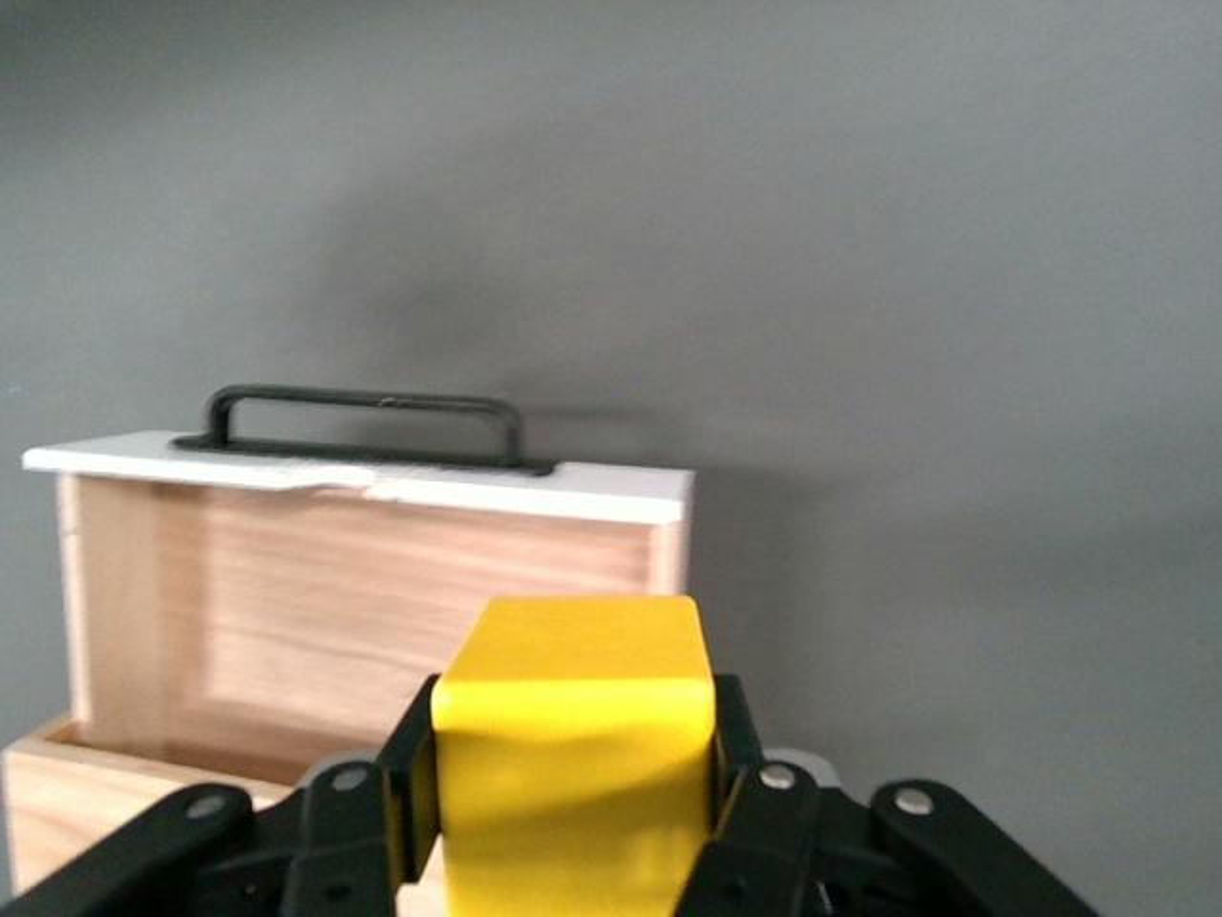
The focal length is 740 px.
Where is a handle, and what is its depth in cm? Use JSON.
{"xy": [218, 438], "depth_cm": 37.1}
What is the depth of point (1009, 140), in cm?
41.8
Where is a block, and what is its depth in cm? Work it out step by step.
Pixel: (575, 711)
Edge pixels: (438, 756), (711, 756)
Size in pixels = 711 − 438 = 273 px
True size ≈ 4.7 cm
Distance from the camera = focal length × true size ÷ size in pixels = 740 × 4.7 ÷ 273 = 12.7 cm
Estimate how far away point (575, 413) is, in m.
0.482
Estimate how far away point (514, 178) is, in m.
0.460
